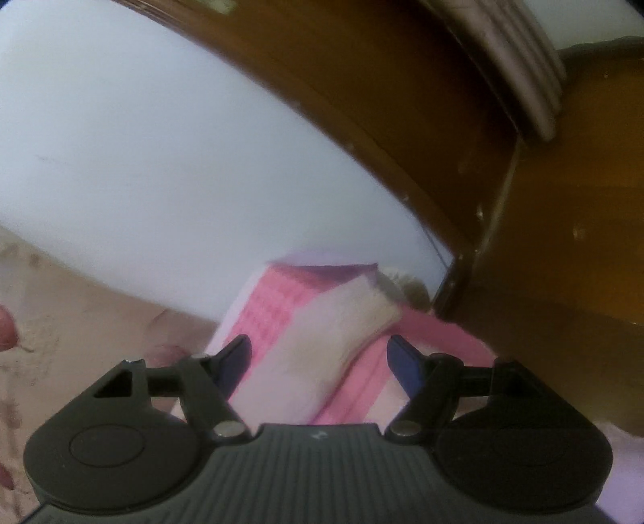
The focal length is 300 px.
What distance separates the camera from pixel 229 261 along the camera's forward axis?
488 mm

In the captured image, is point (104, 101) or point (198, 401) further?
point (104, 101)

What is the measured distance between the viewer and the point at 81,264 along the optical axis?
0.37m

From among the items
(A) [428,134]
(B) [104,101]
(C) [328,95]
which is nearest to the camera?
(B) [104,101]

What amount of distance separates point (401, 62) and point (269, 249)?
1.756ft

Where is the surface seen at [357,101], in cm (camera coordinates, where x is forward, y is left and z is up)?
(53.9, -7.2, 33.8)

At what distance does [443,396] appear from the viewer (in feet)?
0.22

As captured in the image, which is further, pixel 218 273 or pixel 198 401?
pixel 218 273

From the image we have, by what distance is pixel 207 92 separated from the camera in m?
0.43

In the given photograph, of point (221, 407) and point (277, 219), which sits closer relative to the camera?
point (221, 407)

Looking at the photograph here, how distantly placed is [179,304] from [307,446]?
471 mm

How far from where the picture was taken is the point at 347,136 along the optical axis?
541 millimetres

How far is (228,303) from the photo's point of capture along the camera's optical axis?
0.49m

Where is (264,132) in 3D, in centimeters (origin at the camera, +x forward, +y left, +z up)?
(48.3, 10.1, 23.8)

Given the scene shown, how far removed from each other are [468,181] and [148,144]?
2.342 ft

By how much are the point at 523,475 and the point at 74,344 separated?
565mm

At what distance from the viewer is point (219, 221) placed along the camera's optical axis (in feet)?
1.55

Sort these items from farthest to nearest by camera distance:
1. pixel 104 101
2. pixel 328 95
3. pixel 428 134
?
1. pixel 428 134
2. pixel 328 95
3. pixel 104 101

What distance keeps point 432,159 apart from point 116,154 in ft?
2.11

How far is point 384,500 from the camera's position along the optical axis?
3.7 centimetres

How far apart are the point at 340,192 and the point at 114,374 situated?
53.2 centimetres

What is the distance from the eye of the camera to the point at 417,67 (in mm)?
584

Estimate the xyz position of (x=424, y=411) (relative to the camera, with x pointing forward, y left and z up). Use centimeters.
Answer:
(6.1, -2.4, -3.4)
